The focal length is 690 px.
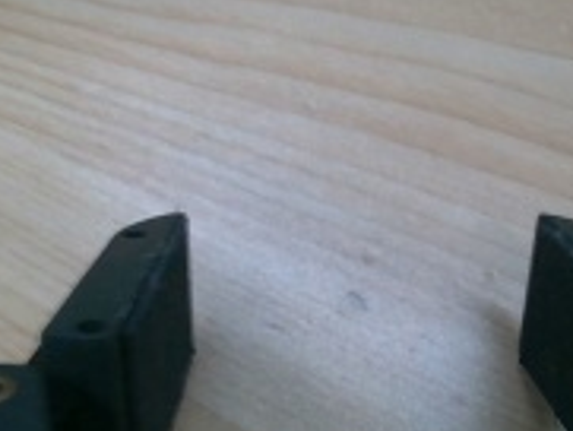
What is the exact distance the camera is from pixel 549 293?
0.285 ft

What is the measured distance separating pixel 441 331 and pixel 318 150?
0.133 ft

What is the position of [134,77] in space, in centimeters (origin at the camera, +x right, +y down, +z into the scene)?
(-3.0, -2.7, 13.9)

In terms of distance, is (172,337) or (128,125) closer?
(172,337)

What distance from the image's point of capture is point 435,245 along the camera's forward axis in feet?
0.385

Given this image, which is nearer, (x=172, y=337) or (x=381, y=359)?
(x=172, y=337)

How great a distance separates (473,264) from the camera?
11.5 centimetres

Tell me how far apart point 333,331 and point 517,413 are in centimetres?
3.1

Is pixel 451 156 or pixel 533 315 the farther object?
pixel 451 156

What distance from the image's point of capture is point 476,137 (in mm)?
129

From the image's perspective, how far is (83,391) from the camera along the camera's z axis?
67mm

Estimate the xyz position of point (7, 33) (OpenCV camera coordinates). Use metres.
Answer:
(-0.058, -0.038, 0.146)

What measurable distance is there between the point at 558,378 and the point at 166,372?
0.164ft

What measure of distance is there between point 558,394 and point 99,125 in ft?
0.305

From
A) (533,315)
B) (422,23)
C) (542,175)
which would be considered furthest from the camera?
(422,23)

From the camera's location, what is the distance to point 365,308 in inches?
4.38

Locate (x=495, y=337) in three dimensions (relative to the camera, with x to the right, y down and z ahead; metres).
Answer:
(0.033, 0.019, 0.108)

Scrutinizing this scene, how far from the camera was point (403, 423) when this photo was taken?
10.2cm

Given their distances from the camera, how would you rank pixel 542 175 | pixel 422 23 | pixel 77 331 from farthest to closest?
1. pixel 422 23
2. pixel 542 175
3. pixel 77 331

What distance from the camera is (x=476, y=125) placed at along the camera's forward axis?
131 mm

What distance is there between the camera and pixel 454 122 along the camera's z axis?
131 millimetres

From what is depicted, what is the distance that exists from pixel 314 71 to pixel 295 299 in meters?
0.050
